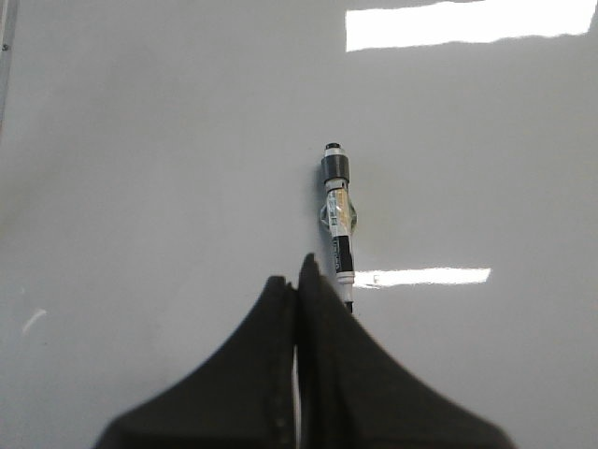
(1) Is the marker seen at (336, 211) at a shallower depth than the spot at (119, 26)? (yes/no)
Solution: Yes
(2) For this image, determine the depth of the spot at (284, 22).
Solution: 0.435 m
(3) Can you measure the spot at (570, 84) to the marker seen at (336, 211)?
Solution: 0.246 m
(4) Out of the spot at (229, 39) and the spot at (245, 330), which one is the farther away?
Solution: The spot at (229, 39)
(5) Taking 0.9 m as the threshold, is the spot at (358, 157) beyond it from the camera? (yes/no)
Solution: No
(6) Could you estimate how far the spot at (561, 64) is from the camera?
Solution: 0.419 m
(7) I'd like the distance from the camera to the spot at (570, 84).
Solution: 0.414 m
